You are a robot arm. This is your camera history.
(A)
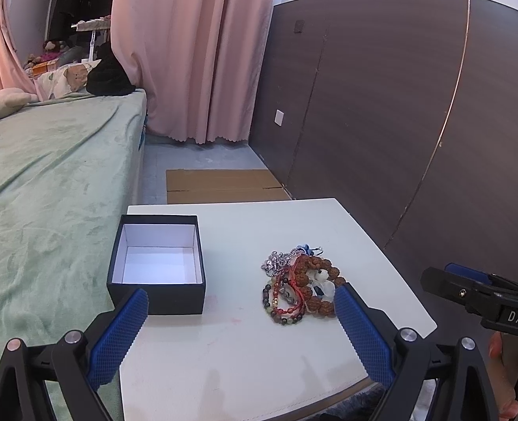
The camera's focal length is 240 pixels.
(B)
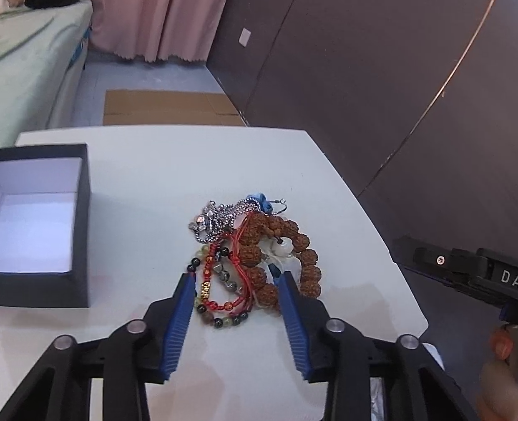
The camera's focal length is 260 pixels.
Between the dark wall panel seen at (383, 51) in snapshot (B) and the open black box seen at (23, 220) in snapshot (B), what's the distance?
0.849 meters.

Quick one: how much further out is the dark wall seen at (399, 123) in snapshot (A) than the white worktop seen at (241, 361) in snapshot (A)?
0.466 meters.

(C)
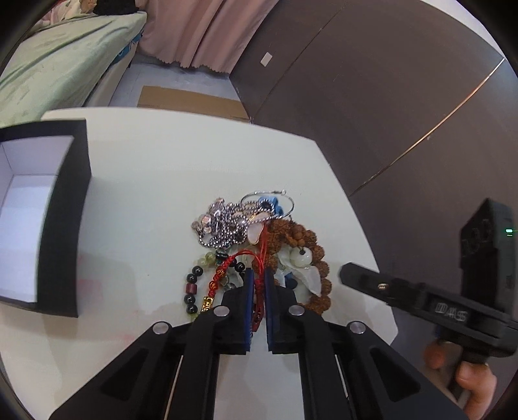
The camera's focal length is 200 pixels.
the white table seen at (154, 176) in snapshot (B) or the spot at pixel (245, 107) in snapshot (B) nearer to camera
The white table seen at (154, 176) in snapshot (B).

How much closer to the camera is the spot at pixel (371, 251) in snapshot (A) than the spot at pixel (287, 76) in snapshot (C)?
0.409 meters.

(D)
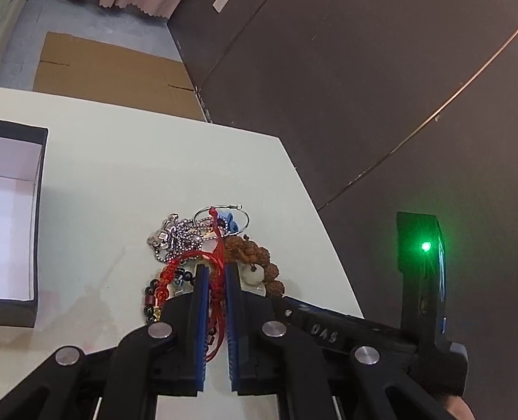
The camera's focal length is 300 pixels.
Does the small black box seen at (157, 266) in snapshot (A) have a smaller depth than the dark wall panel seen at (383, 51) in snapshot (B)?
Yes.

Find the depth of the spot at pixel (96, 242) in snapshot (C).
0.105 meters.

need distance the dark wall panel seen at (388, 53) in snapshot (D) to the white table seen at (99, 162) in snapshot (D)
0.719 meters.

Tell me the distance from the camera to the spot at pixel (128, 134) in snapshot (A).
0.687 meters.

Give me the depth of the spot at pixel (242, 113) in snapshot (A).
1.674 meters.

